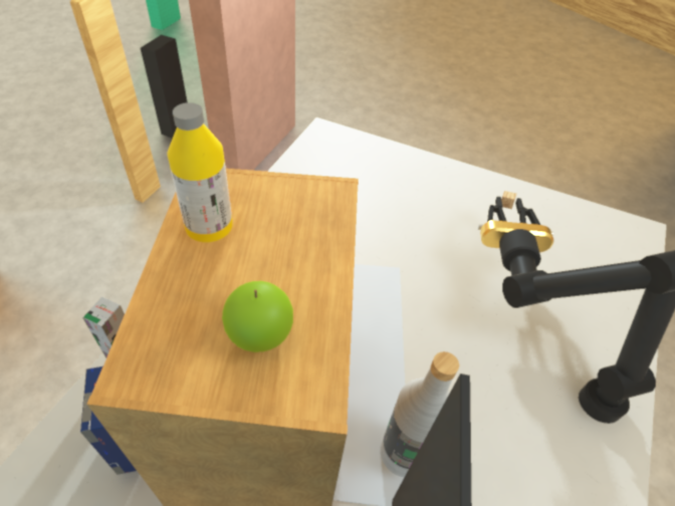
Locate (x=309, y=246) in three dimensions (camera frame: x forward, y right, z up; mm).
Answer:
(595, -35, 8)

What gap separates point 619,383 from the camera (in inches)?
31.74

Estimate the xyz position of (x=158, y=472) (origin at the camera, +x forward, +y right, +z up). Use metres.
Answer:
(0.586, -0.222, -0.271)

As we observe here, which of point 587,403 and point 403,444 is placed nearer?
point 403,444

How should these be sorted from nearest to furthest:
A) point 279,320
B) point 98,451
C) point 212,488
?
point 279,320 → point 212,488 → point 98,451

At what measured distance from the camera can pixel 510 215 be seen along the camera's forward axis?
3.973ft

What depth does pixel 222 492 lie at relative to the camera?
24.69 inches

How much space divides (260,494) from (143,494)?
0.805 ft

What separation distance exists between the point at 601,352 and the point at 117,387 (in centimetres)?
87.8

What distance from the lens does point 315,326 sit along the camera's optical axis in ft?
1.705

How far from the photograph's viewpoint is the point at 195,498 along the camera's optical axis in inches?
26.07

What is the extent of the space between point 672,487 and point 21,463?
1.620 meters

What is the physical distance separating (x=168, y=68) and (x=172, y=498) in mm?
1942

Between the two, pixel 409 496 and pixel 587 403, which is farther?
pixel 587 403

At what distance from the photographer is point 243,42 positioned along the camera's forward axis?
70.15 inches

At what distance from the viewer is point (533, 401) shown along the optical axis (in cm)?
89.6

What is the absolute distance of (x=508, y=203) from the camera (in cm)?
103.0
